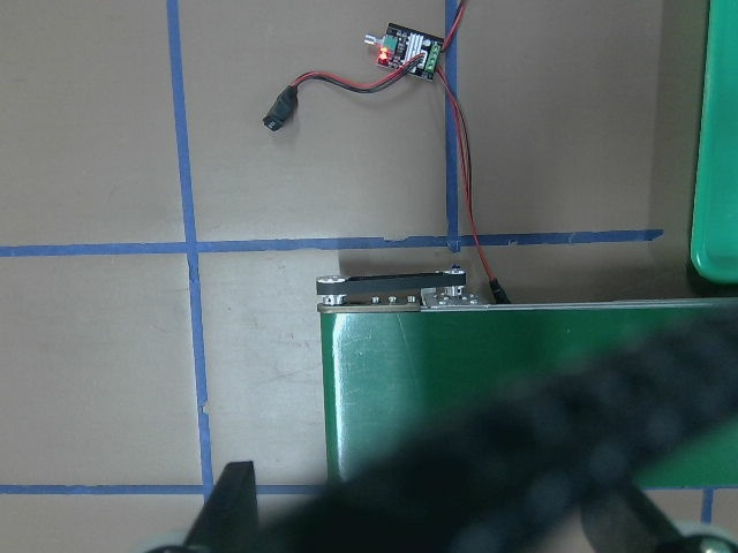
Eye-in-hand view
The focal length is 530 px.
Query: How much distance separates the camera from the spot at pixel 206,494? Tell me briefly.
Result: The depth is 527 mm.
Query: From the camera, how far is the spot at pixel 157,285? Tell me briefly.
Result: I'd estimate 499 mm.
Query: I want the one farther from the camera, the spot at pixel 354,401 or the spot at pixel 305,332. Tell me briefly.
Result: My answer is the spot at pixel 305,332.
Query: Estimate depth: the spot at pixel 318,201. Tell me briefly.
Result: About 482 mm.
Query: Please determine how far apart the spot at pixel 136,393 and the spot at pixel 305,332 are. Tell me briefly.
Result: About 175 mm.
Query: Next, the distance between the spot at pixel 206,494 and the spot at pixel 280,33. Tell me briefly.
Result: Around 438 mm, point to point.
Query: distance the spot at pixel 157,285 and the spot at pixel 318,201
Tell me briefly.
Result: About 171 mm, straight-line.
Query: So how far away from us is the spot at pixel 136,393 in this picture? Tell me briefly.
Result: Roughly 515 mm.
